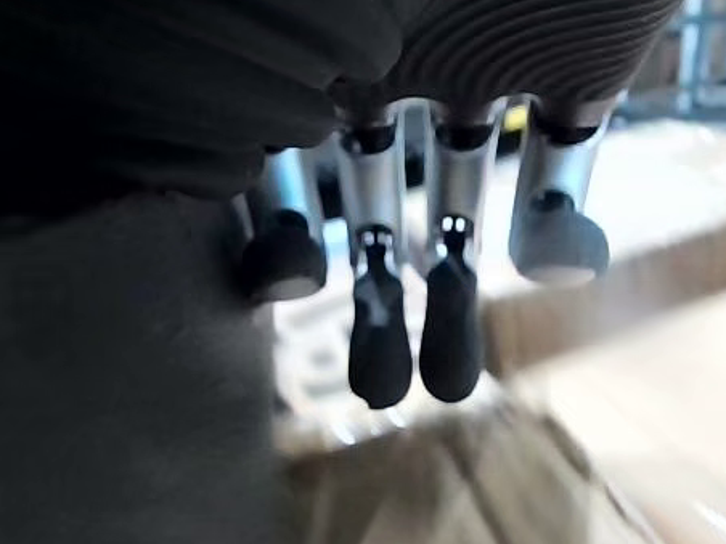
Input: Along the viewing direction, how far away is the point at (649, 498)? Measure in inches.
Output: Roughly 4.2 in.
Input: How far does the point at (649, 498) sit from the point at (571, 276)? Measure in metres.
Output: Straight line: 0.063 m.
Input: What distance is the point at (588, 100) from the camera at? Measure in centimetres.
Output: The depth is 8.5 cm.
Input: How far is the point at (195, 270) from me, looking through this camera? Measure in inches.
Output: The camera is 2.8 in from the point at (195, 270).
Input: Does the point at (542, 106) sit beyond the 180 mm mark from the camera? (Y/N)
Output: N
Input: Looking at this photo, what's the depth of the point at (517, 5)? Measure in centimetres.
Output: The camera is 6.7 cm from the point at (517, 5).
